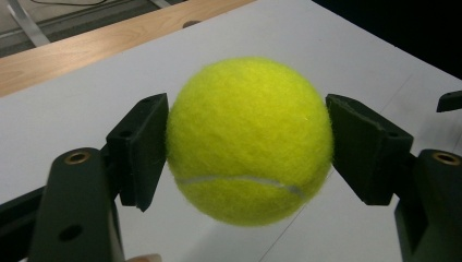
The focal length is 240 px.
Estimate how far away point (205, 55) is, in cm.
34.2
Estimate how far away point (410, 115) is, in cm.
33.0
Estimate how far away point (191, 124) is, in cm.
7.7
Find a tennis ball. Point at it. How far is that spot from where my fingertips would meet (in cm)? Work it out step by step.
Where the fingertips would meet: at (241, 120), depth: about 10.8 cm
Tennis ball: at (248, 131), depth: about 7.1 cm
Ahead = object depth - fingertip depth = 7.1 - 10.8 = -3.7 cm
Right of the fingertips: about 0.1 cm
Down from the fingertips: about 0.5 cm
Straight-line distance = sqrt(ahead^2 + right^2 + down^2) = sqrt((-3.7)^2 + 0.1^2 + 0.5^2) = 3.7 cm
